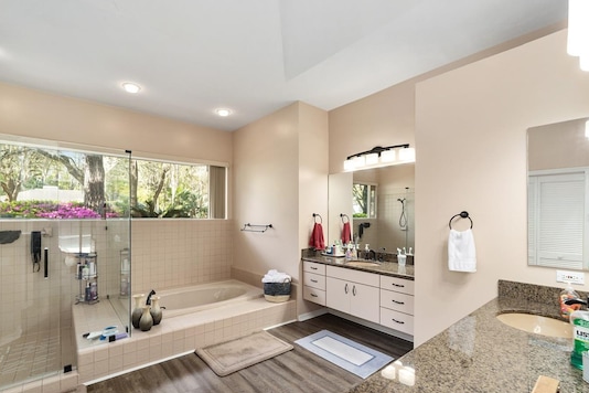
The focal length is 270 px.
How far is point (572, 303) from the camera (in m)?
1.408
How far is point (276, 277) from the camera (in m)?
3.488
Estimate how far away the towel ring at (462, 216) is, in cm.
194.7
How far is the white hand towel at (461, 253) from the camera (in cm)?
190.0
